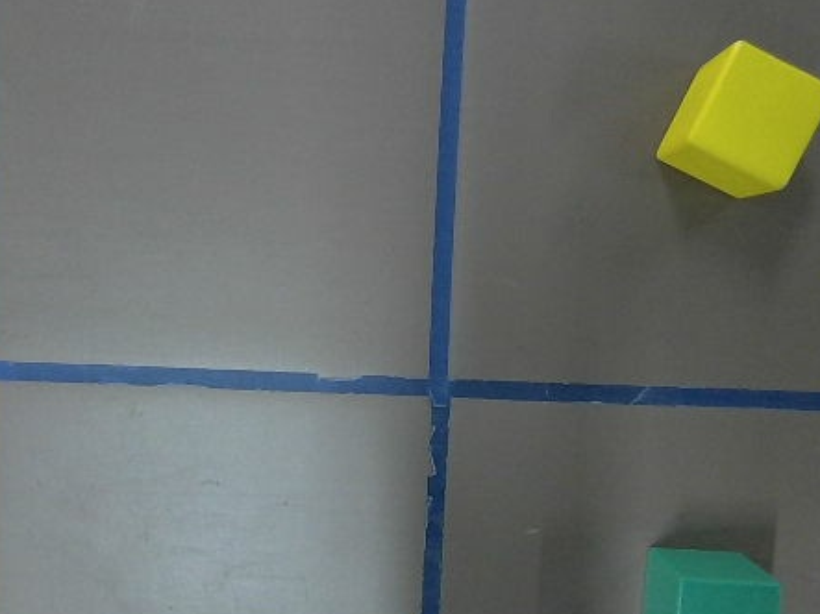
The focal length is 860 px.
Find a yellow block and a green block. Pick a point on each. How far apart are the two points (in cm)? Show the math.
Yellow block: at (754, 108), depth ~ 37.8 cm
Green block: at (711, 605), depth ~ 40.2 cm
Gap across the image ~ 22.6 cm
Depth gap = 40.2 - 37.8 = 2.4 cm
Total distance = sqrt(gap across the image**2 + depth gap**2) = sqrt(22.6**2 + 2.4**2) = 22.7 cm
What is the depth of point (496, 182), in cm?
43.2
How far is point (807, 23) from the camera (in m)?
0.42
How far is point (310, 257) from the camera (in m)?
0.44
